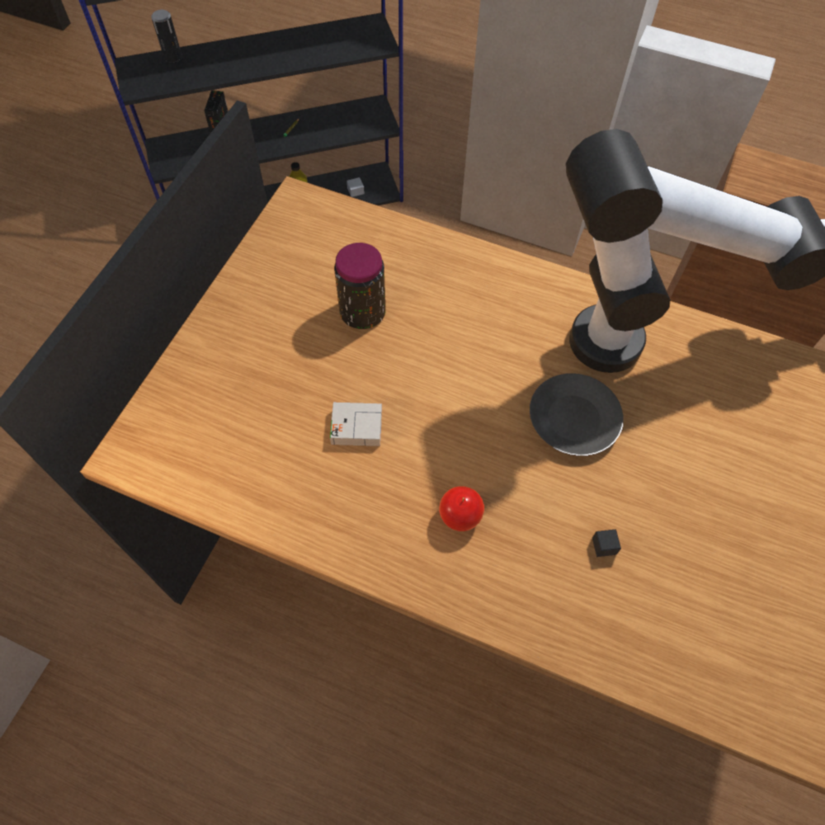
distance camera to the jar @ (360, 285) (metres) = 1.28
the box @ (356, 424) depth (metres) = 1.27
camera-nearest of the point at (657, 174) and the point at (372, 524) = point at (657, 174)
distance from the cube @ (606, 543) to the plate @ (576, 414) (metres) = 0.24
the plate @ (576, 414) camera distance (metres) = 1.31
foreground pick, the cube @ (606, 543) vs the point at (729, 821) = cube @ (606, 543)
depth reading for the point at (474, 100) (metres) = 2.28
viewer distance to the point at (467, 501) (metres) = 1.17
